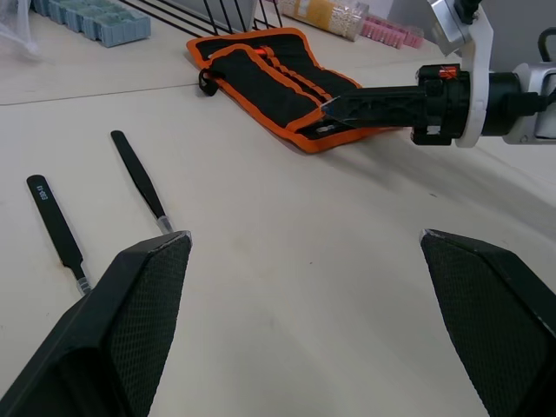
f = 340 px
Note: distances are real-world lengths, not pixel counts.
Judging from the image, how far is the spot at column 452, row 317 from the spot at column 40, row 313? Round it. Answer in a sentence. It's about 15 cm.
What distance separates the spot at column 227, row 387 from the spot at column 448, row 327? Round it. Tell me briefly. Just about 9 cm.
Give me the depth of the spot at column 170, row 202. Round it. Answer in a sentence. Its depth is about 21 cm.
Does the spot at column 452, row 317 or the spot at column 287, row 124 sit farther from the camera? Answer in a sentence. The spot at column 287, row 124 lies farther out.
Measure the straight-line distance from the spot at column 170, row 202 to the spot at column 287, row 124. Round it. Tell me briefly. Roughly 13 cm.
